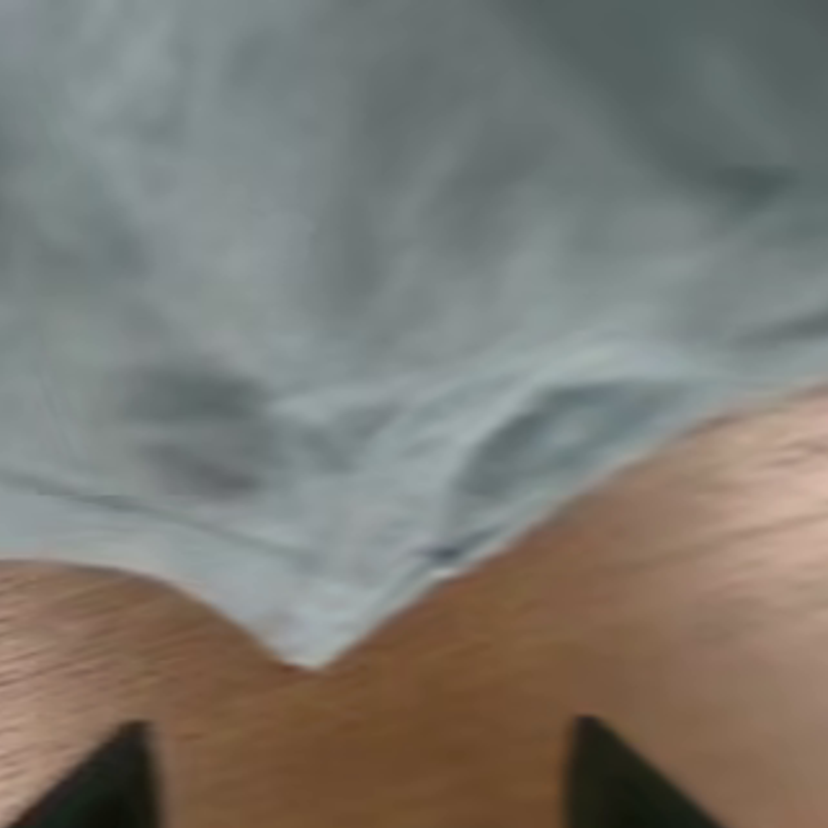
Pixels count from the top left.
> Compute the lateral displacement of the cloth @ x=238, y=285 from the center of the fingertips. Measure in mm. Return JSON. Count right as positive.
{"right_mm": -18}
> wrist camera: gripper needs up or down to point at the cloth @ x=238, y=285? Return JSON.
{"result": "up"}
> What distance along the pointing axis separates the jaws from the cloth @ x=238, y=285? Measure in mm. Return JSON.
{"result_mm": 48}
